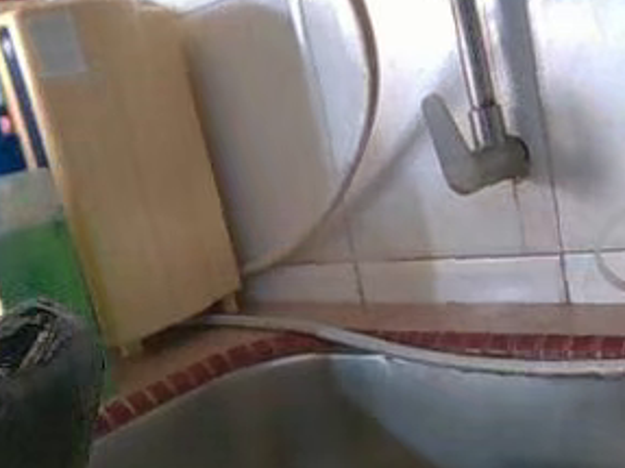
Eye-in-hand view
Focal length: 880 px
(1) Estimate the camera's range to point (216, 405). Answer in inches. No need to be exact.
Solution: It's about 26 in away.
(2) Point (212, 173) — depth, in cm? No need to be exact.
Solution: 79 cm from the camera.
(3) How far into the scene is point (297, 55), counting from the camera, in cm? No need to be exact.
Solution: About 73 cm.
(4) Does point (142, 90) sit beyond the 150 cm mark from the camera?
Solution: No
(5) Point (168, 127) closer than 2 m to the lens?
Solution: Yes
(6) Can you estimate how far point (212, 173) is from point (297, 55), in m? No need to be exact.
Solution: The distance is about 0.13 m.
